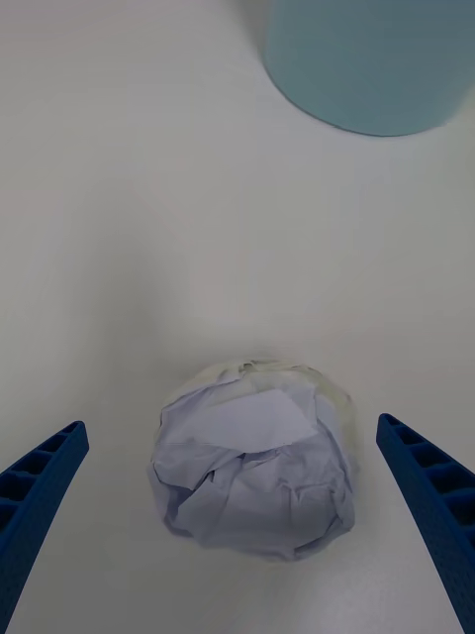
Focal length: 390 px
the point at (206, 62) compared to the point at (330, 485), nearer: The point at (330, 485).
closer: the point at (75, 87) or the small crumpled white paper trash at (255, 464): The small crumpled white paper trash at (255, 464).
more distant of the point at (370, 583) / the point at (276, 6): The point at (276, 6).
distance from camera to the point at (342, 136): 254 millimetres.
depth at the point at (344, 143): 252 millimetres.
